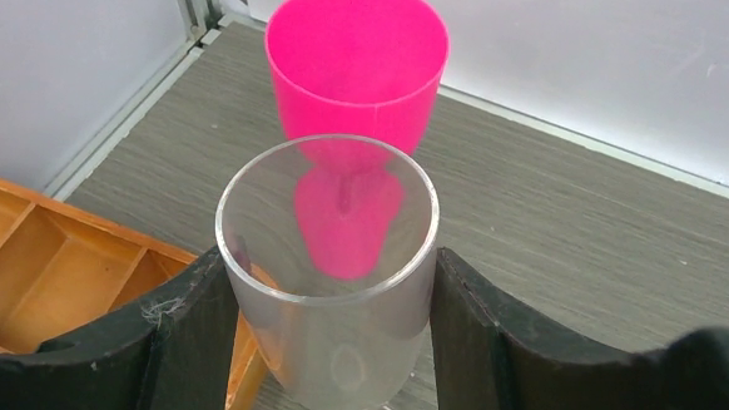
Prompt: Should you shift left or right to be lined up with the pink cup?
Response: right

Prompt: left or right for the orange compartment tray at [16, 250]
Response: left

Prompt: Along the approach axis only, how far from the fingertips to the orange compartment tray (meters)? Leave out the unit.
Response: 0.089

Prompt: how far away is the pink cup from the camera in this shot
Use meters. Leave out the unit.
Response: 0.262

